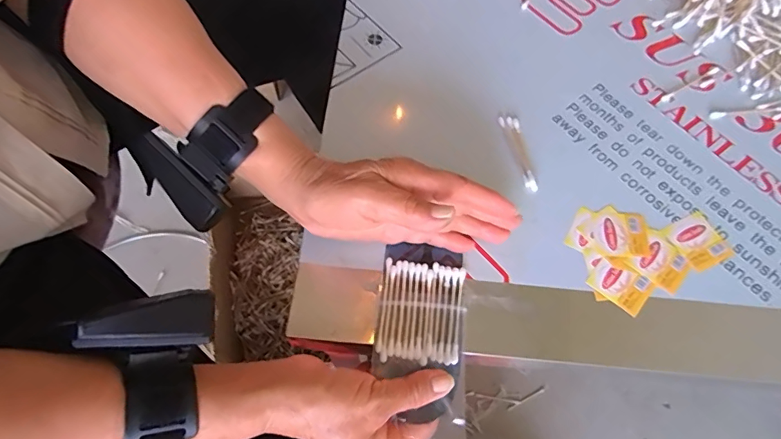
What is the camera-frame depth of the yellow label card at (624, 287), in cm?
36.0
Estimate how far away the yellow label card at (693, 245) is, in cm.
37.9
